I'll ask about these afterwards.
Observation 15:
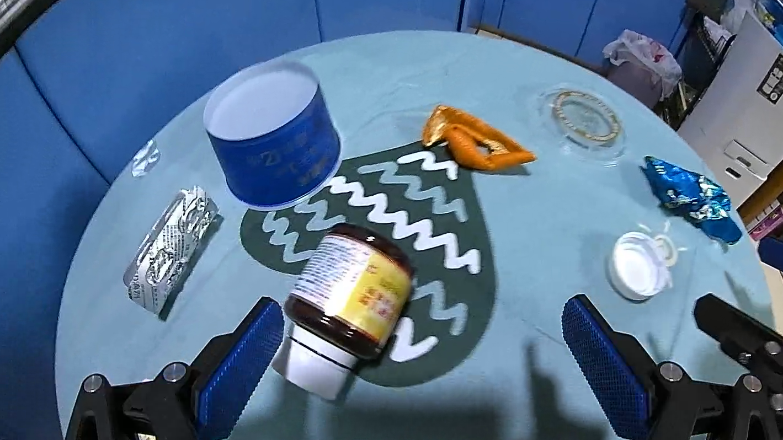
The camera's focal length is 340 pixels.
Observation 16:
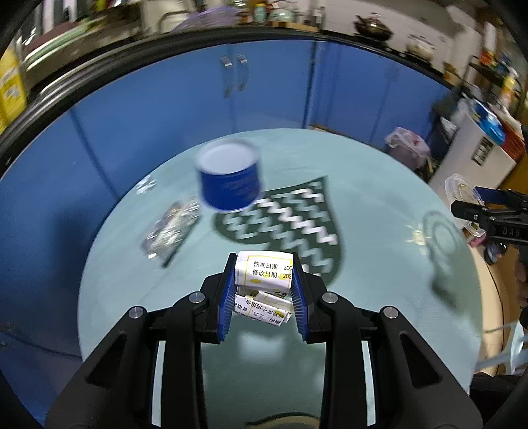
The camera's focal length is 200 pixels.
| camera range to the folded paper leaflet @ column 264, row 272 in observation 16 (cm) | 9.8 |
